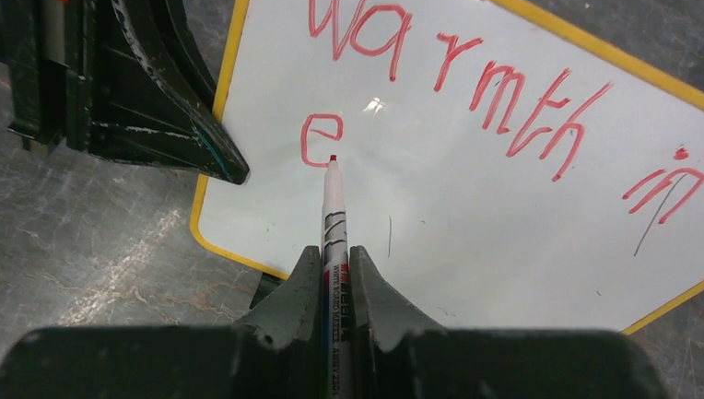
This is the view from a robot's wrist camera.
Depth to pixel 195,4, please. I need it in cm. 31.5 centimeters
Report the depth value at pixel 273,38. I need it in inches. 7.2 inches
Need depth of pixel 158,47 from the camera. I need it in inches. 6.7 inches
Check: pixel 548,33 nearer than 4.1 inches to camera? no
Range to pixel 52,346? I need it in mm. 31 millimeters
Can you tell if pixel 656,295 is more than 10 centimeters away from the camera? yes
